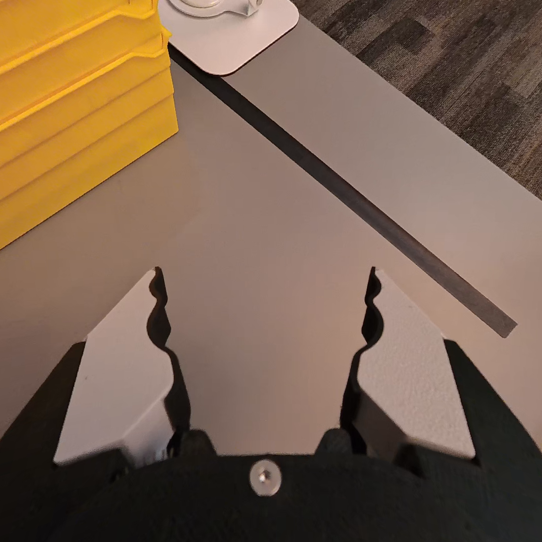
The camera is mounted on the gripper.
[request] Find the depth of the spot at pixel (62, 48).
[reply] ~18.2 cm
[request] How far away does the grey table @ (261, 206) sit from the point where this was shot?
[reply] ~30.2 cm
[request] Tell me the distance from the viewpoint to the stacked yellow bins @ (48, 117).
[reply] ~20.3 cm
[request] the depth at the spot at pixel (133, 82)?
[reply] ~23.2 cm
[request] Find the depth of the spot at pixel (283, 324).
[reply] ~26.7 cm
[request] Which is nearer to the camera, would you say: the spot at pixel (405, 291) or the spot at pixel (15, 11)?
[reply] The spot at pixel (15, 11)
[request] From this vantage point, how far off is the spot at pixel (35, 139)?
[reply] ~20.7 cm
[request] Range to the spot at pixel (234, 14)?
[reply] ~37.3 cm
